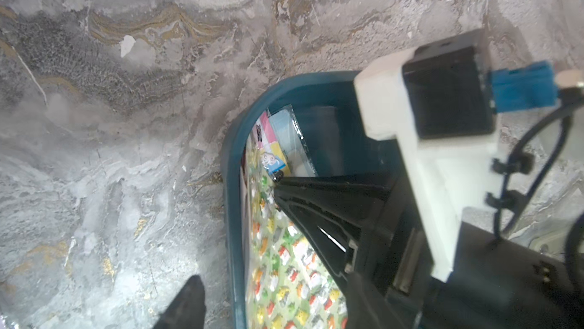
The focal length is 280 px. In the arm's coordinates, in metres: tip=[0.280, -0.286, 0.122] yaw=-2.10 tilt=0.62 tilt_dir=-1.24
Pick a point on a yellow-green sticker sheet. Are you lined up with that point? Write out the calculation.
Yellow-green sticker sheet: at (296, 299)
Going straight down, the gripper lands at: (209, 203)
Gap right in the picture: about 0.061 m
Gap up in the picture: about -0.070 m
Picture right, in the arm's axes = (cos(yaw), sin(yaw)) = (cos(-2.10), sin(-2.10)) = (-0.505, -0.863)
Picture up, in the arm's axes = (-sin(yaw), cos(yaw)) = (0.863, -0.505)
Move = gap right * picture right + gap up * picture up = 0.061 * (-0.505, -0.863) + (-0.070) * (0.863, -0.505) = (-0.091, -0.017) m
Target = tip + move = (0.280, -0.286) + (-0.091, -0.017) = (0.189, -0.303) m
Distance to move = sqrt((-0.091)^2 + (-0.017)^2) = 0.093 m
Lined up (within 0.02 m)? 0.093 >= 0.02, so no
